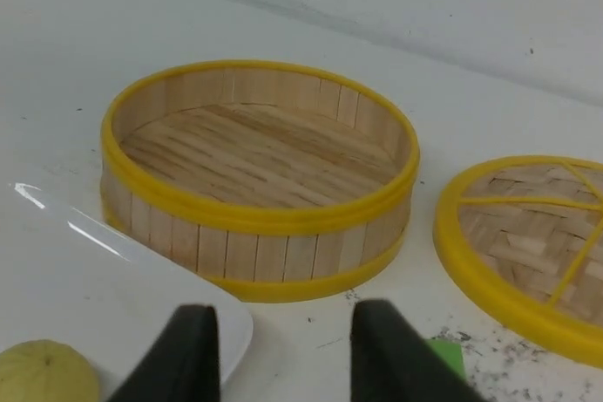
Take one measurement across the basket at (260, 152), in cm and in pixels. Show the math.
True span ≈ 20.2 cm
Opposite edges: (104, 163), (411, 199)
Apparent span = √((411 - 104)² + (199 - 163)²) = 309 px
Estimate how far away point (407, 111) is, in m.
0.737
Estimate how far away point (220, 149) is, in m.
0.591
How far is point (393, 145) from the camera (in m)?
0.587
